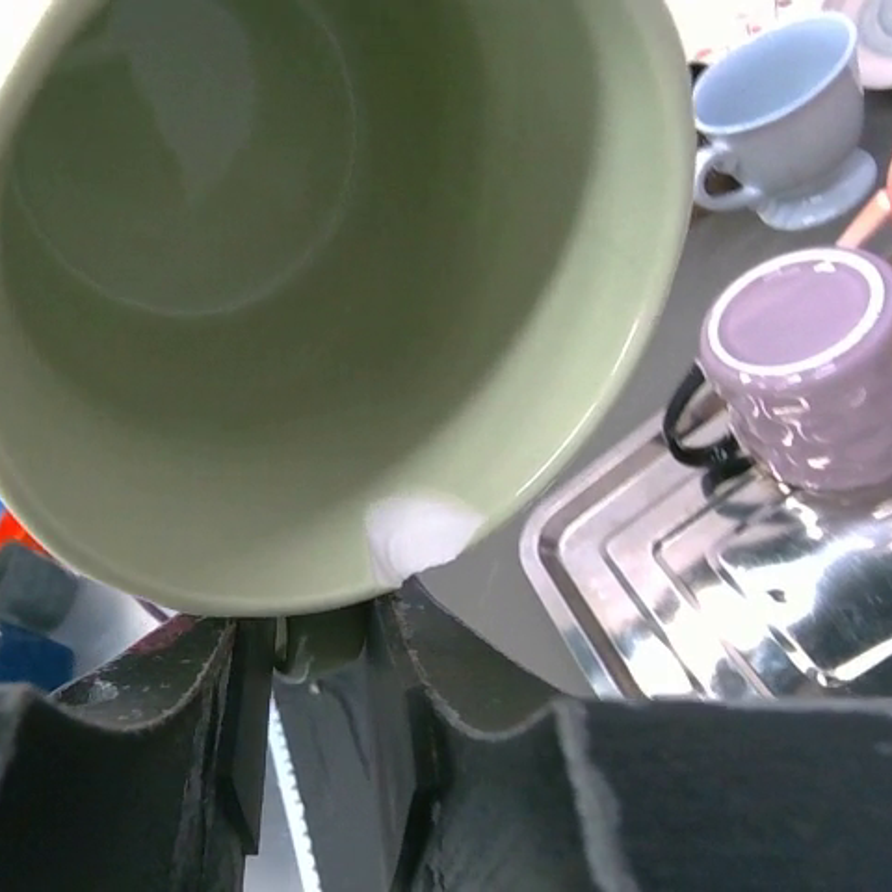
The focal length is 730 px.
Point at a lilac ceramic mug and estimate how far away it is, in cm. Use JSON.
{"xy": [813, 342], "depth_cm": 31.0}
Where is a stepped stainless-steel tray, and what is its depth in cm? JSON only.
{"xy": [684, 584], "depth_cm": 38.2}
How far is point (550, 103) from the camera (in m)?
0.097
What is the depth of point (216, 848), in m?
0.071
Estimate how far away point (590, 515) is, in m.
0.443
